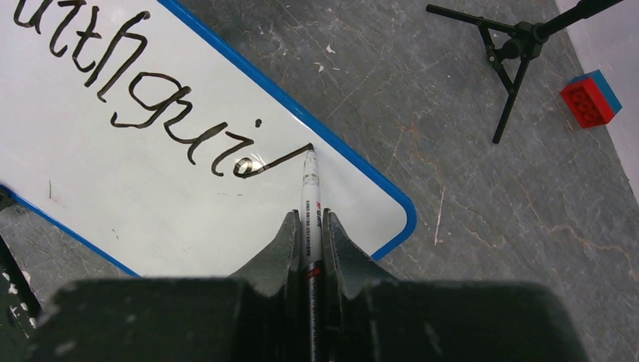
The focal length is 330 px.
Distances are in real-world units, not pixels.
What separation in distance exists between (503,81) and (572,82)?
14.1cm

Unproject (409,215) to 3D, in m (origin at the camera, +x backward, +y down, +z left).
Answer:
(-0.198, 0.020, -0.056)

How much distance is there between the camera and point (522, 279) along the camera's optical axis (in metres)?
0.416

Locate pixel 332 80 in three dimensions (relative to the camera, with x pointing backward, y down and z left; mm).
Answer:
(-362, -113, -16)

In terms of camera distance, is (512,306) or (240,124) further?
(240,124)

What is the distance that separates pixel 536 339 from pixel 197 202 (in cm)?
22.1

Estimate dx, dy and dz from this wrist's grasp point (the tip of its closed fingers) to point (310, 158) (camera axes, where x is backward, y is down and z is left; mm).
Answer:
(-31, -30, 2)

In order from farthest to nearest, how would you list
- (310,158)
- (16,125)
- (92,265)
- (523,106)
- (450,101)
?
(523,106), (450,101), (92,265), (16,125), (310,158)

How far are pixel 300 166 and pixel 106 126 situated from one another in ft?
0.426

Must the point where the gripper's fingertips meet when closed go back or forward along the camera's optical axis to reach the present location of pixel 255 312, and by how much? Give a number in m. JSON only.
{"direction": "back", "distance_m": 0.113}

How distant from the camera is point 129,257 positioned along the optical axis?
0.265 metres

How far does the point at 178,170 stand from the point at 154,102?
0.149 ft

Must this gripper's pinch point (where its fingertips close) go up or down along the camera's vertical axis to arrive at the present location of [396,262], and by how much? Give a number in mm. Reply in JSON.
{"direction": "down", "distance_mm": 75}

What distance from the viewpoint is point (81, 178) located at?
0.235 meters

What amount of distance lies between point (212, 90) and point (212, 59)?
0.056ft

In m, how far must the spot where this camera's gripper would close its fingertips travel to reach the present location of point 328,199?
0.055

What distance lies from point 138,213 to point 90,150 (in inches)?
2.10

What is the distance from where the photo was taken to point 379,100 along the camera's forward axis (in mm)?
376

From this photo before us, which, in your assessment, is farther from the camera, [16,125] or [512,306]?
[16,125]

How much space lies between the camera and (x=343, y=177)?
19.5 centimetres

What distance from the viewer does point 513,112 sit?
427mm

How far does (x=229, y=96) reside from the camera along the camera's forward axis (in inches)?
7.29

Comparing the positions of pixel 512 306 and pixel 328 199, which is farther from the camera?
pixel 328 199

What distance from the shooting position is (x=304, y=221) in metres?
0.125

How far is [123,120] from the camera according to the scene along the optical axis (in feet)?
0.675

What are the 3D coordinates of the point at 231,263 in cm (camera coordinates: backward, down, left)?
(-24.7, 6.2, 6.5)

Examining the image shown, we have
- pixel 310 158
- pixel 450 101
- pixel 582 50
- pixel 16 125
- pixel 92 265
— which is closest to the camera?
pixel 310 158
